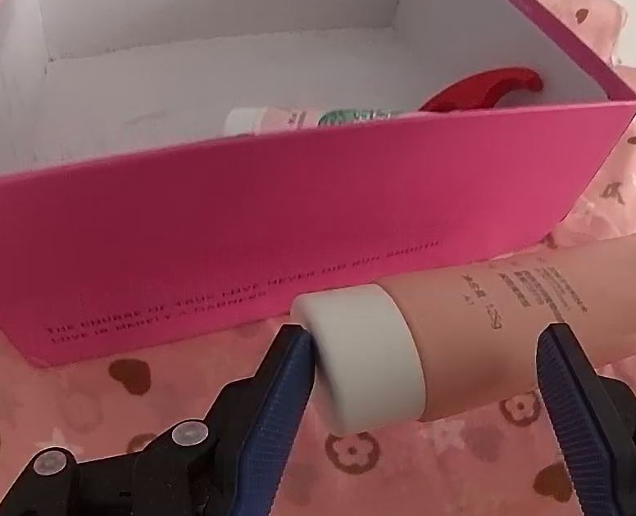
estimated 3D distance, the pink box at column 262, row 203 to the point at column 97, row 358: 11 centimeters
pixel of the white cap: column 365, row 359
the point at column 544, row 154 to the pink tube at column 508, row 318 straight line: 10 centimeters
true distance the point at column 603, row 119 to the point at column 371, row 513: 19 centimeters
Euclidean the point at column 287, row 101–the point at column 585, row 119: 19 centimeters
